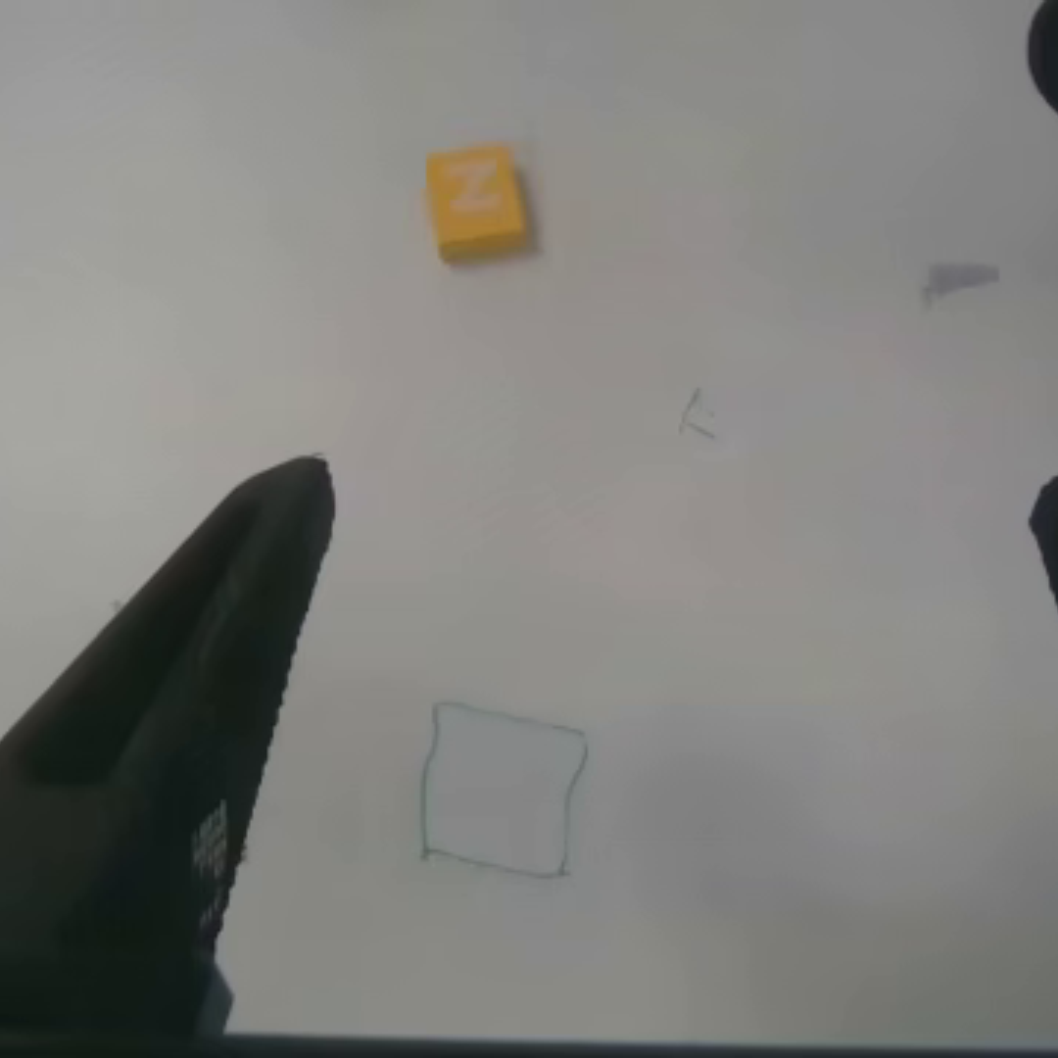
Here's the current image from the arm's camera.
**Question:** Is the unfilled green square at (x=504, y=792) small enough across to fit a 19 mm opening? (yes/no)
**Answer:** no

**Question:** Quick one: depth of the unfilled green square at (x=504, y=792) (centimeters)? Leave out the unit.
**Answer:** 30.5

